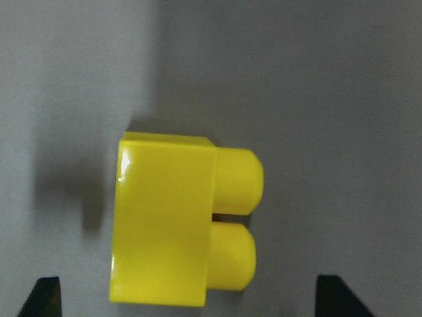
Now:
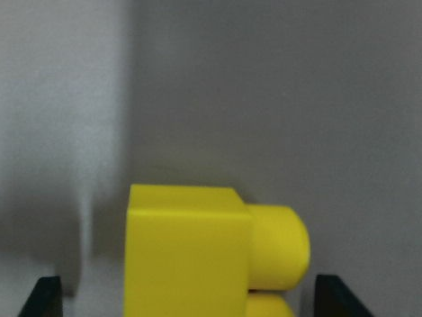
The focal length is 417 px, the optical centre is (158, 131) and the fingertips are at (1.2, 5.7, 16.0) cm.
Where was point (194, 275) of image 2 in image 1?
[169, 194]
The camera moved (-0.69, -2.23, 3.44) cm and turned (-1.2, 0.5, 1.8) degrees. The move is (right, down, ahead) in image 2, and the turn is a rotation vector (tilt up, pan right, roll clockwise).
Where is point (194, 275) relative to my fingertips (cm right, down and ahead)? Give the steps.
Same point in image 1: (169, 194)
Lens distortion: small
Corrected for the turn = (169, 194) rotated by (1.2, -0.5, -1.8) degrees = (167, 185)
Shift in y = 185 - 275 = -90 px
Pixels from centre = 185 - 131 = 54 px
Depth = (focal length * move down - pixels from centre * move ahead) / shift = (417 * (-2.23) - 54 * 3.44) / (-90) = (-929.91 - 185.76) / (-90) = -1115.67 / (-90) = 12.4 cm
Right of the camera = (x - centre x) * depth / focal length = (194 - 158) * 12.4 / 417 = 1.1 cm
Down from the camera = (y - centre y) * depth / focal length = (275 - 131) * 12.4 / 417 = 4.3 cm
Offset = (right, down, depth) - fingertips = (1.1, 4.3, 12.4) - (1.2, 5.7, 16.0) = (-0.1, -1.4, -3.6) cm
If I closed now, would that point be between the fingertips? no
